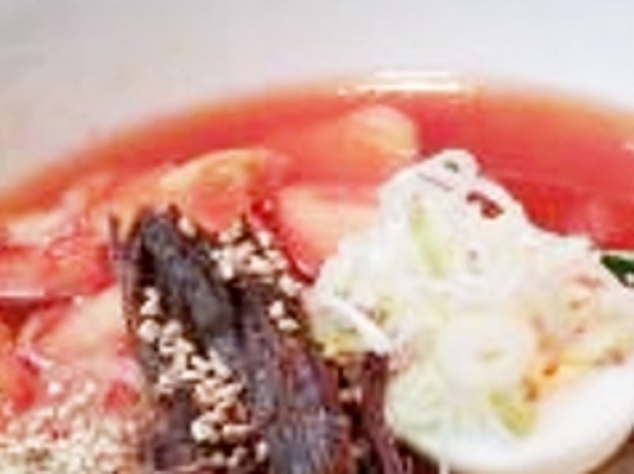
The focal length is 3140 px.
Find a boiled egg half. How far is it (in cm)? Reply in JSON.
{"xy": [491, 328], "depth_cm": 41.7}
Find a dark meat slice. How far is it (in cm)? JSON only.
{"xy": [267, 464], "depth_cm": 39.4}
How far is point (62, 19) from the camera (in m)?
0.469
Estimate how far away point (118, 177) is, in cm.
48.3
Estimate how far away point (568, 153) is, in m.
0.493
